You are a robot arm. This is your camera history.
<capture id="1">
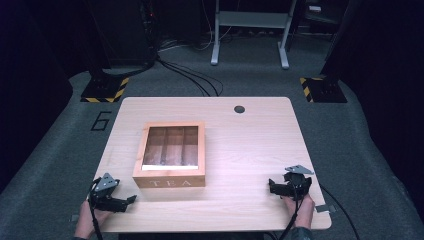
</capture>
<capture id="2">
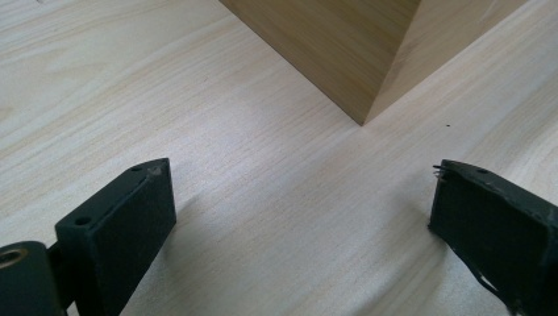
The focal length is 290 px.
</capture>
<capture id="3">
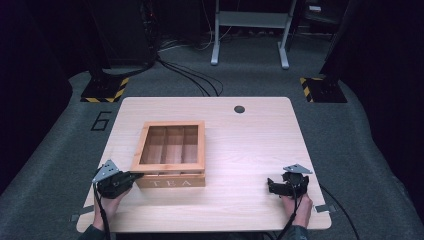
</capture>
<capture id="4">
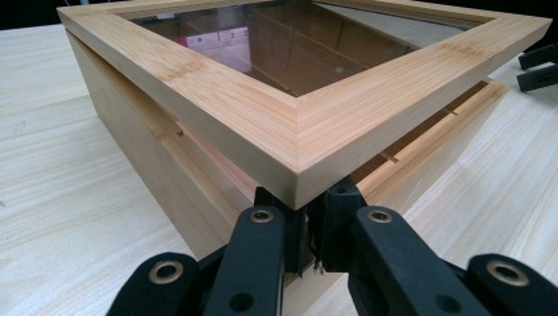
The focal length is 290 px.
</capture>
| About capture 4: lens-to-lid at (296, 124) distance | 76 mm |
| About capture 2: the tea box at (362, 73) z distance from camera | 98 mm |
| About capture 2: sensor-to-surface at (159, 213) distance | 79 mm |
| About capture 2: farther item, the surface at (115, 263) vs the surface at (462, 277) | the surface at (462, 277) |
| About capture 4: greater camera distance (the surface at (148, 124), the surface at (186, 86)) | the surface at (148, 124) |
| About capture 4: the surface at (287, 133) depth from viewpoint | 73 mm |
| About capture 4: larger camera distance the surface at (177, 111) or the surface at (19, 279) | the surface at (19, 279) |
